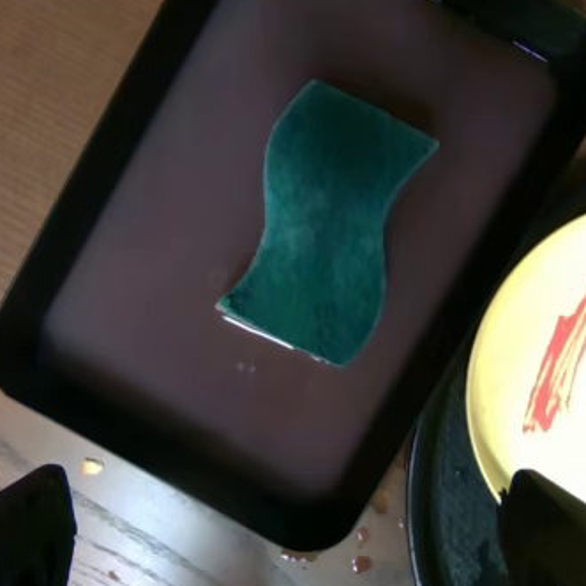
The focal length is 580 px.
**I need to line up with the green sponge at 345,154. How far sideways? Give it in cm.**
Right: 2.6 cm.

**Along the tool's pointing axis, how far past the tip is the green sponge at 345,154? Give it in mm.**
Roughly 190 mm.

